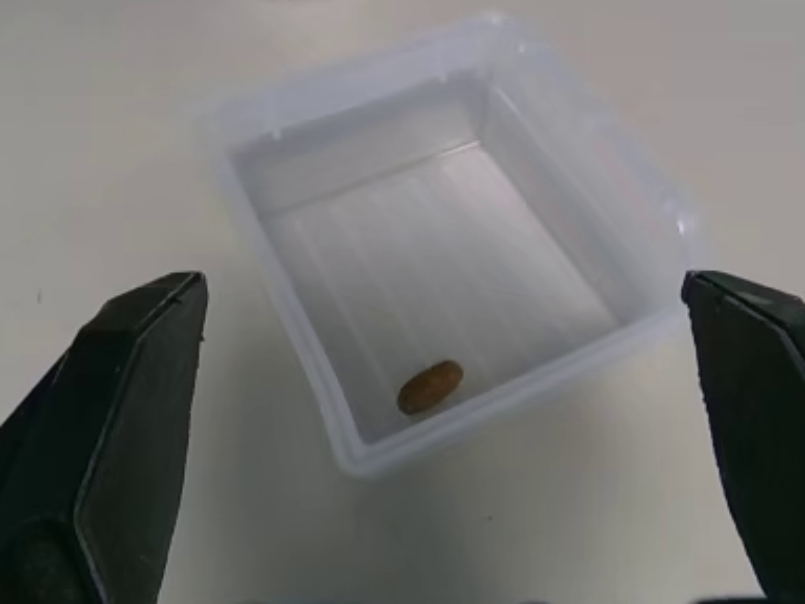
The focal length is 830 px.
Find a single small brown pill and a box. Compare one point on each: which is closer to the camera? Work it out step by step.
Single small brown pill: pixel (430, 382), depth ≈ 22.2 cm
Box: pixel (443, 235), depth ≈ 26.4 cm
Compare the depths: 22.2 < 26.4
Closer: single small brown pill
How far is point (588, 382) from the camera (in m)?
0.231
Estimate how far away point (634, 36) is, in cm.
32.9
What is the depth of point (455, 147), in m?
0.287
